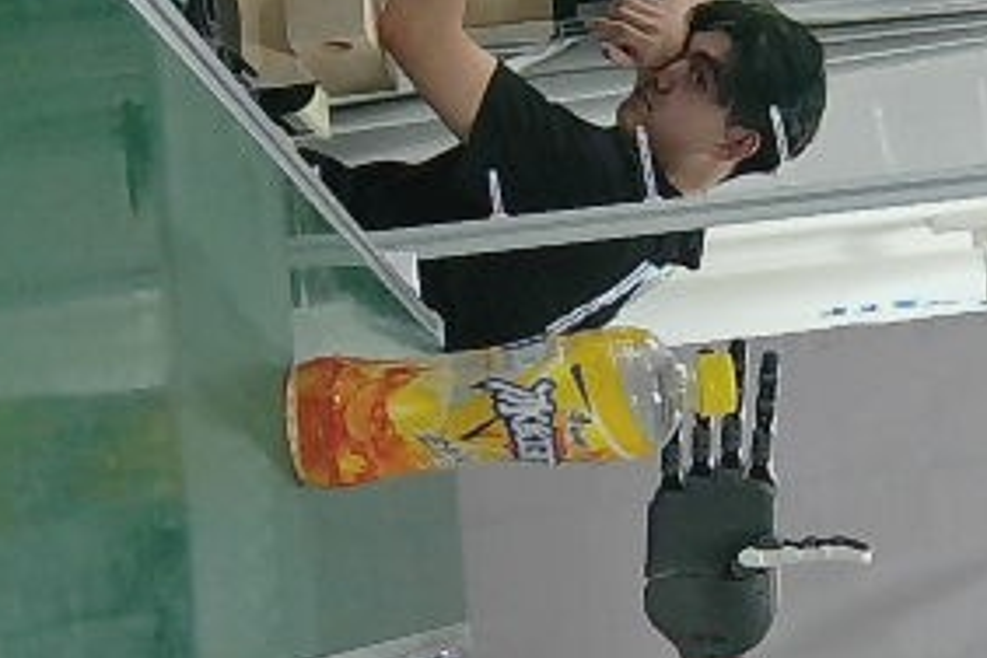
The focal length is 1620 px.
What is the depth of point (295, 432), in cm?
79.3
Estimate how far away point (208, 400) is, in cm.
64.3
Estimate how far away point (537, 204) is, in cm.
199.8
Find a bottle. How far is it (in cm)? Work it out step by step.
Pixel: (579, 397)
Endpoints: (506, 349), (517, 461)
Span in the image = sqrt((517 - 506)^2 + (461 - 349)^2) = 113 px
True span ≈ 5.7 cm
Distance from the camera = focal length * true span / span in the image = 1620 * 5.7 / 113 = 81.7 cm
